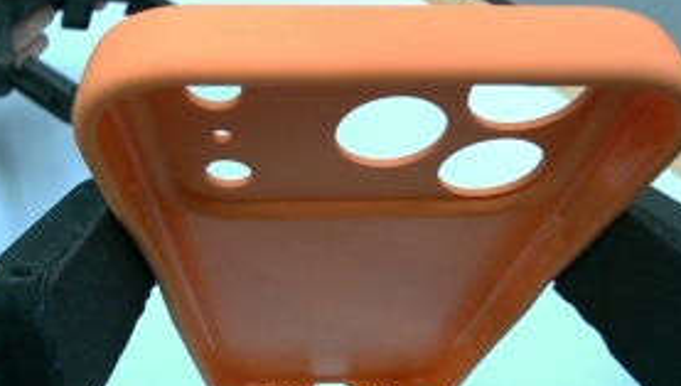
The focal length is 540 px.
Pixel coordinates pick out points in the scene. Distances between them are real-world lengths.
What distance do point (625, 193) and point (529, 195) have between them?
0.56 inches

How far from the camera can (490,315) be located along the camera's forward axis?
0.12 m

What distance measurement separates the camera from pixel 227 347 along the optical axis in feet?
0.48

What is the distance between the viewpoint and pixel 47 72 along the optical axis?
25.3cm

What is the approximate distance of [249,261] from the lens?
0.10 m

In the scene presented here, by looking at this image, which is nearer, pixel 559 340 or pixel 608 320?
pixel 608 320

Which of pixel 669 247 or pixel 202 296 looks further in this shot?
pixel 202 296

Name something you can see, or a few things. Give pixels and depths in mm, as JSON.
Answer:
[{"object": "orange phone case", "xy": [379, 224], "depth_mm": 87}]

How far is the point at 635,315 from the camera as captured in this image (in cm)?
8.2

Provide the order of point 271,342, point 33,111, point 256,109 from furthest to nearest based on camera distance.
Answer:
point 33,111 → point 271,342 → point 256,109

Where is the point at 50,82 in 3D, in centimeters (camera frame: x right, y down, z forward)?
(-14.3, -5.4, 25.2)

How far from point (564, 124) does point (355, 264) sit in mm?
43

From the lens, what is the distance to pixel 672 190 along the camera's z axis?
1.327 feet

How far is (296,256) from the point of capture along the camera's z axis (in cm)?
9.4

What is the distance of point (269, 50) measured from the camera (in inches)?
2.08

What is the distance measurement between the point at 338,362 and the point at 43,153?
322 mm

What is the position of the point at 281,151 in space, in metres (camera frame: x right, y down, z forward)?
(-0.008, -0.006, 0.073)

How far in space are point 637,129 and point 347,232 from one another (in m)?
0.04
